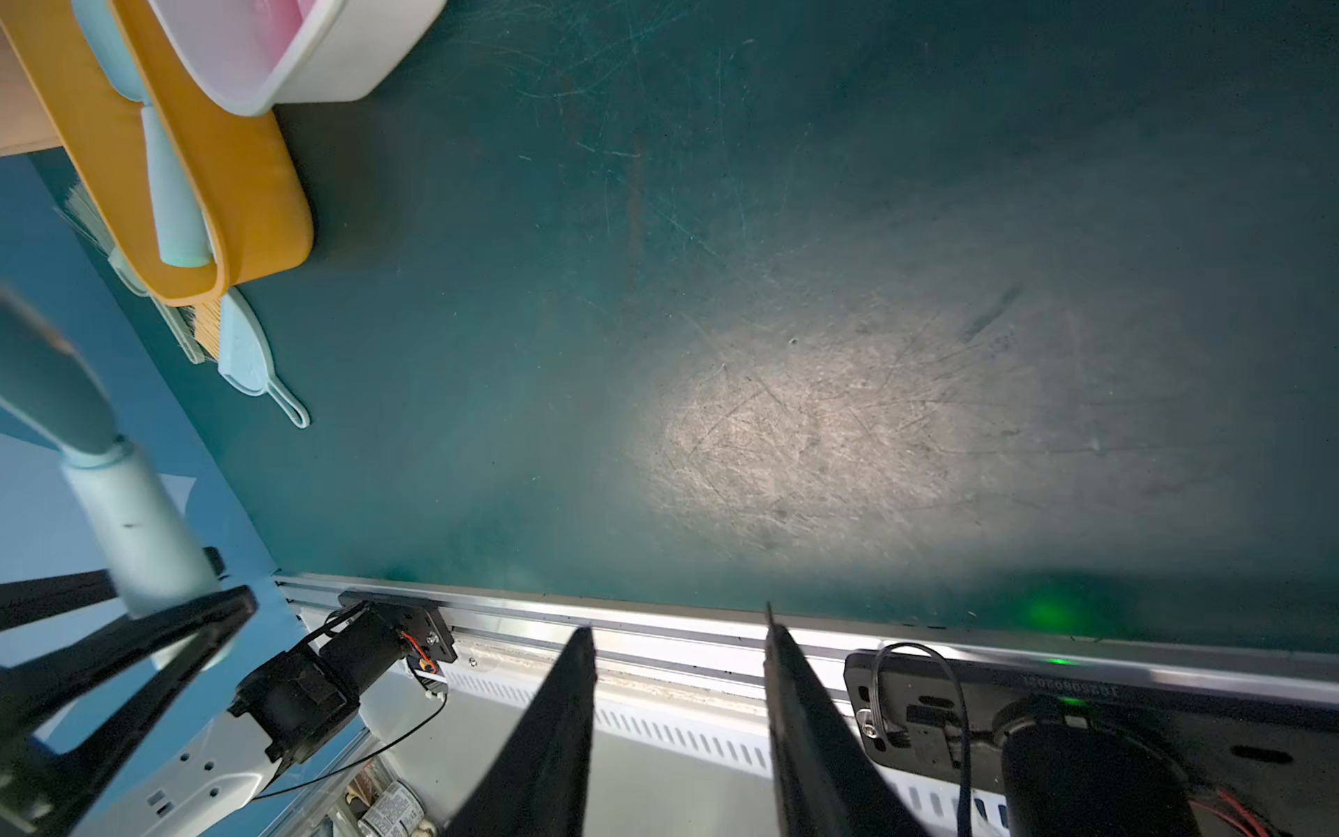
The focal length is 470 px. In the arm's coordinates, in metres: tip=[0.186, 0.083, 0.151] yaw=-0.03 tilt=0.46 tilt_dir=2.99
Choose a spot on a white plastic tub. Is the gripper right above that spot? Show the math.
White plastic tub: at (262, 54)
Spot straight below the gripper: (814, 395)
Error right in the picture ≈ -0.285 m
Error up in the picture ≈ 0.139 m
Picture right, in the arm's axes = (cos(yaw), sin(yaw)) = (cos(-0.03), sin(-0.03)) = (1.000, -0.030)
Picture up, in the arm's axes = (-sin(yaw), cos(yaw)) = (0.030, 1.000)
Move = error right * picture right + error up * picture up = -0.285 * (1.000, -0.030) + 0.139 * (0.030, 1.000) = (-0.281, 0.148) m
Target = tip + move = (0.186, 0.083) + (-0.281, 0.148) = (-0.095, 0.231) m
Length of the move = sqrt((-0.281)^2 + 0.148^2) = 0.318 m
Lined up (within 0.02 m)? 0.318 >= 0.02, so no
